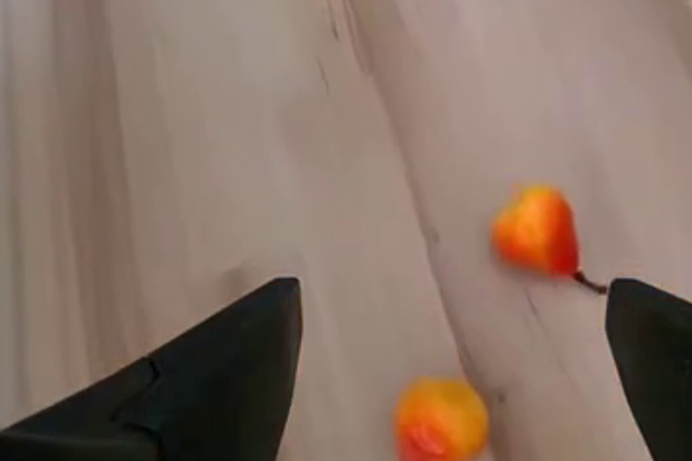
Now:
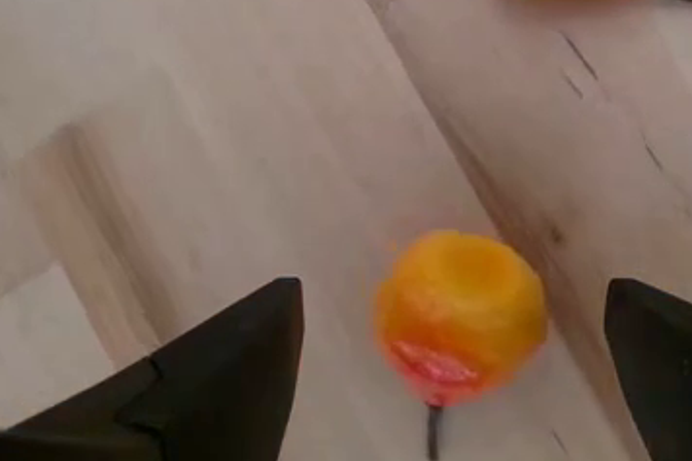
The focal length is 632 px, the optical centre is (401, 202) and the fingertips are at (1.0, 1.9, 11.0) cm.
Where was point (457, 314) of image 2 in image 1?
[444, 413]
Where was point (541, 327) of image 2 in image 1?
[484, 441]
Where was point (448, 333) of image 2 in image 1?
[437, 423]
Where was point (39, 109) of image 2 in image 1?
[223, 248]
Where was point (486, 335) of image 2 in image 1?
[457, 431]
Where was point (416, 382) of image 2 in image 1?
[409, 458]
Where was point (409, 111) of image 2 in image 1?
[434, 309]
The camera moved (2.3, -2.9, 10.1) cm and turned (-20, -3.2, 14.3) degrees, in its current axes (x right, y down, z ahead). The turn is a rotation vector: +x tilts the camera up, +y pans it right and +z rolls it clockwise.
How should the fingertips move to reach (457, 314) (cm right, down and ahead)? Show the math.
In image 1: (444, 413)
Lens distortion: small
Without the rotation = (444, 413) rotated by (20, 3.2, -14.3) degrees = (499, 167)
Disparity in y = 167 - 314 = -147 px
Pixels from centre = 167 - 202 = -35 px
Depth = (focal length × move down - pixels from centre × move ahead) / disparity = (632 × (-2.9) - (-35) × 10.1) / (-147) = (-1832.8 - (-353.5)) / (-147) = -1479.3 / (-147) = 10.1 cm
Right of the camera = (x - centre x) × depth / focal length = (457 - 401) × 10.1 / 632 = 0.9 cm
Down from the camera = (y - centre y) × depth / focal length = (314 - 202) × 10.1 / 632 = 1.8 cm
From the fingertips = (right, down, depth) - fingertips = (0.9, 1.8, 10.1) - (1.0, 1.9, 11.0) = (-0.1, -0.1, -0.9) cm
Between the fingers? yes
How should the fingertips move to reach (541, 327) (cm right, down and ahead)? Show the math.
In image 1: (484, 441)
Lens distortion: small
Without the rotation = (484, 441) rotated by (20, 3.2, -14.3) degrees = (541, 183)
Disparity in y = 183 - 327 = -144 px
Pixels from centre = 183 - 202 = -19 px
Depth = (focal length × move down - pixels from centre × move ahead) / disparity = (632 × (-2.9) - (-19) × 10.1) / (-144) = (-1832.8 - (-191.9)) / (-144) = -1640.9 / (-144) = 11.4 cm
Right of the camera = (x - centre x) × depth / focal length = (541 - 401) × 11.4 / 632 = 2.5 cm
Down from the camera = (y - centre y) × depth / focal length = (327 - 202) × 11.4 / 632 = 2.3 cm
From the fingertips = (right, down, depth) - fingertips = (2.5, 2.3, 11.4) - (1.0, 1.9, 11.0) = (1.5, 0.4, 0.4) cm
Between the fingers? yes
